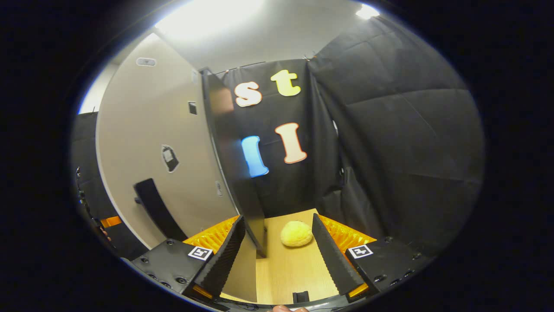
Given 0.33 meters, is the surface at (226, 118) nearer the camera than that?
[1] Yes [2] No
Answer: 2
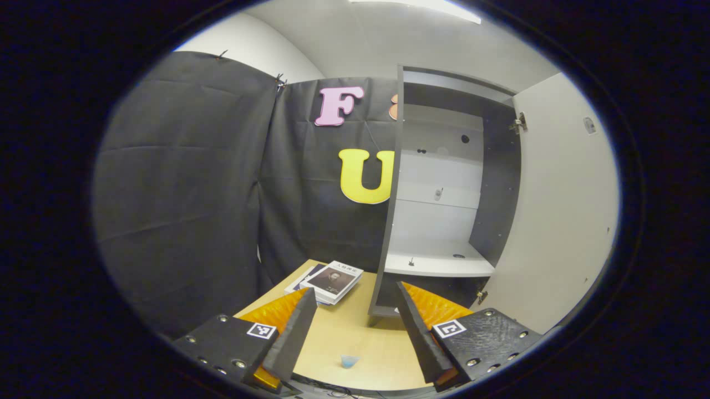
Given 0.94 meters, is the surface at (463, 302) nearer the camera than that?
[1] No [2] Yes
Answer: 2
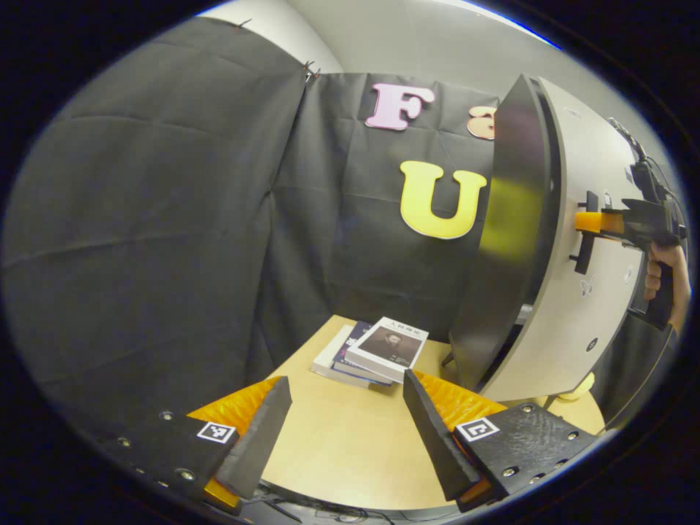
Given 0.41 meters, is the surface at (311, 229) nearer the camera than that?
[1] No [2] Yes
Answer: 1
